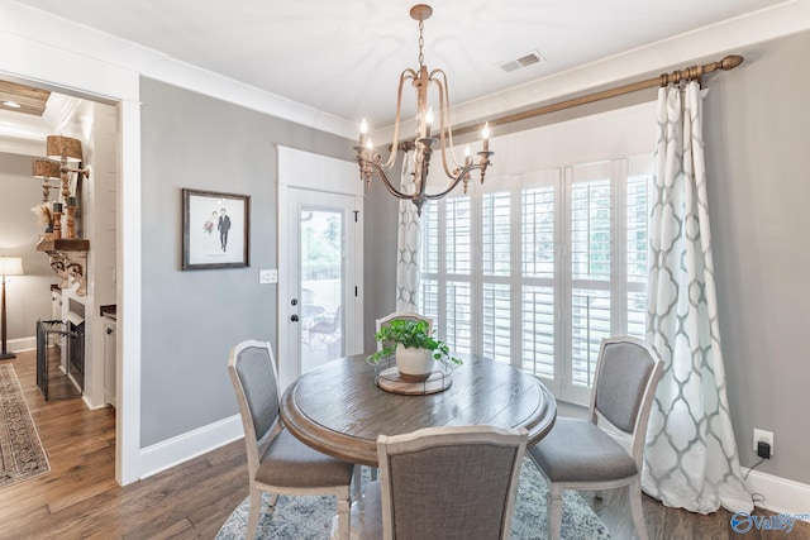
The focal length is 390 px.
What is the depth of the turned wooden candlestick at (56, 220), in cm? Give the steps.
Opposite edges: (57, 201), (57, 239)
Physical span ≈ 36.6 cm
Apparent span = 239 − 201 = 38 px
Depth = focal length × physical span ÷ apparent span = 390 × 36.6 ÷ 38 = 375.6 cm
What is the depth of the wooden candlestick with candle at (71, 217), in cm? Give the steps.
Opposite edges: (71, 196), (71, 239)
Physical span ≈ 40.6 cm
Apparent span = 239 − 196 = 43 px
Depth = focal length × physical span ÷ apparent span = 390 × 40.6 ÷ 43 = 368.2 cm
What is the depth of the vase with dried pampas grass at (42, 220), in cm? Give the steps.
Opposite edges: (40, 203), (49, 239)
Physical span ≈ 37.3 cm
Apparent span = √((49 − 40)² + (239 − 203)²) = 37 px
Depth = focal length × physical span ÷ apparent span = 390 × 37.3 ÷ 37 = 393.2 cm
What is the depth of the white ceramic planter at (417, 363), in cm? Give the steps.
Opposite edges: (395, 359), (434, 359)
Physical span ≈ 18.5 cm
Apparent span = 434 − 395 = 39 px
Depth = focal length × physical span ÷ apparent span = 390 × 18.5 ÷ 39 = 185.0 cm
